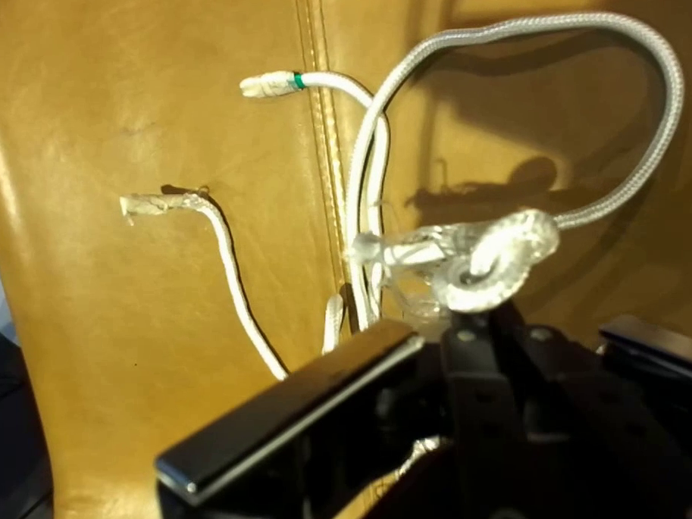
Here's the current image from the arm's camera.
In terms of distance to the camera, which is greater: the tan seat at x=160, y=301 or the point at x=613, y=238?
The tan seat at x=160, y=301.

In terms of distance to the camera, which is greater: the point at x=485, y=154 or the point at x=568, y=379?
The point at x=485, y=154.

In terms of distance to the camera, which is greater: the point at x=444, y=187 or the point at x=217, y=204?
The point at x=217, y=204.

Depth to the point at x=126, y=40, please. In cm, please.
30cm.

